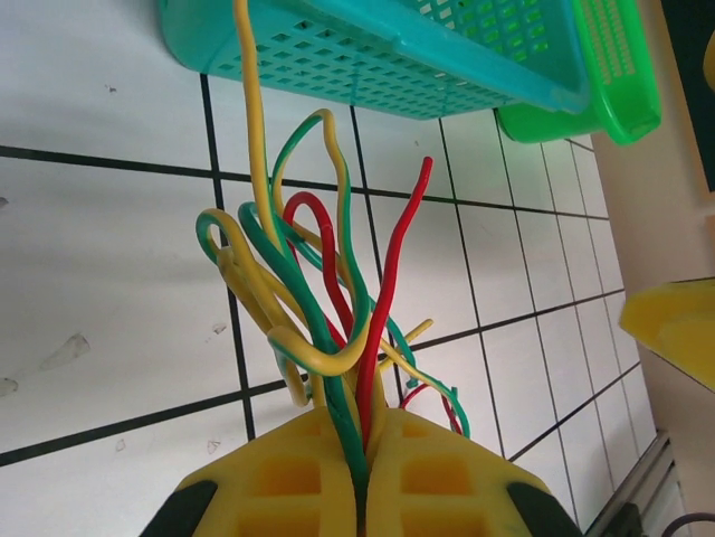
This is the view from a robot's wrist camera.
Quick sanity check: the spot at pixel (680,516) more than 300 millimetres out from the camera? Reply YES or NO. YES
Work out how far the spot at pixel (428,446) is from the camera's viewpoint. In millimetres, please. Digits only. 74
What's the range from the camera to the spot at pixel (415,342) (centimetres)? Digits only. 27.8
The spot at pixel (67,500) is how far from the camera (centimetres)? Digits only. 14.3
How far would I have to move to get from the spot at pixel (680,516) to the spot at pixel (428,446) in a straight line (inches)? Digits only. 29.0
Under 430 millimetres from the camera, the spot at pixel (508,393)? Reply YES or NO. YES
